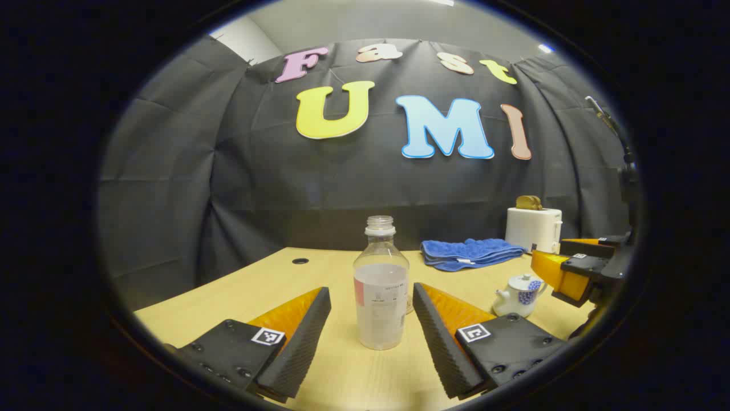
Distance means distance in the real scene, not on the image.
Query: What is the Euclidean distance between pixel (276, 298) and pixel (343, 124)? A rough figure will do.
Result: 25 inches.
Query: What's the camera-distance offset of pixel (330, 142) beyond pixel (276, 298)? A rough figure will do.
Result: 11 inches.
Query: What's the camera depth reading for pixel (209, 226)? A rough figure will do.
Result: 27 inches.
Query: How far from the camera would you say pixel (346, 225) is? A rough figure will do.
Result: 25 inches.
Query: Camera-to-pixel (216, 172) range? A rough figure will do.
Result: 26 inches.
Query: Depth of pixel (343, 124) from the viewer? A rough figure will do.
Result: 23 inches.
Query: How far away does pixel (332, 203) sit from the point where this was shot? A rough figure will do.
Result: 24 inches.
